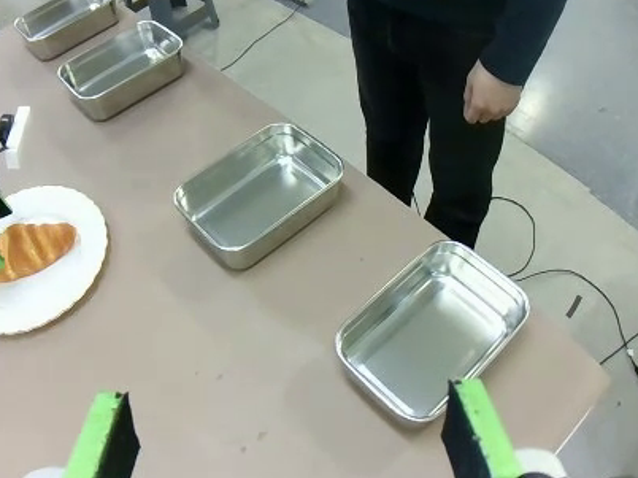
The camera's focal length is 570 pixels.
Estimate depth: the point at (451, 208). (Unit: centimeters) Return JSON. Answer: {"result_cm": 127.0}
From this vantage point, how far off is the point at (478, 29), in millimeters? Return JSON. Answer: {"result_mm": 838}
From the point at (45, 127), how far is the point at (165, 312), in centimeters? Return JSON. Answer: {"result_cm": 41.0}
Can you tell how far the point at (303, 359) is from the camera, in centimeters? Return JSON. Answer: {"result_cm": 58.4}
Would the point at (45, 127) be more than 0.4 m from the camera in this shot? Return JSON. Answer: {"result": true}
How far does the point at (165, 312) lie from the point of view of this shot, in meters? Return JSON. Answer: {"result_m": 0.620}
